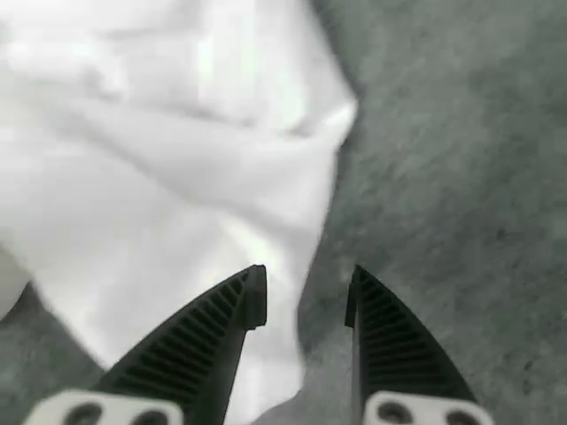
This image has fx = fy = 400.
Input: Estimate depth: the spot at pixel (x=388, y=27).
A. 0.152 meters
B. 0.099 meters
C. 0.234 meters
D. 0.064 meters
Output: A. 0.152 meters
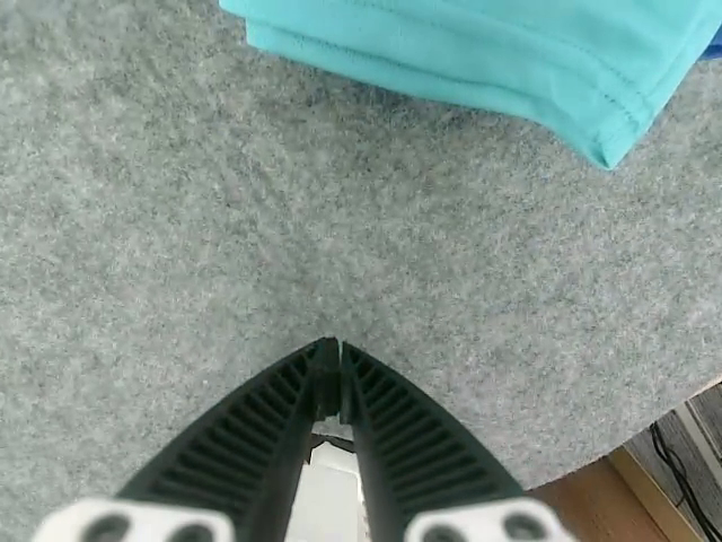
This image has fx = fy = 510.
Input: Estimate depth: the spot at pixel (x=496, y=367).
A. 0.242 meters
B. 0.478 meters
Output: A. 0.242 meters
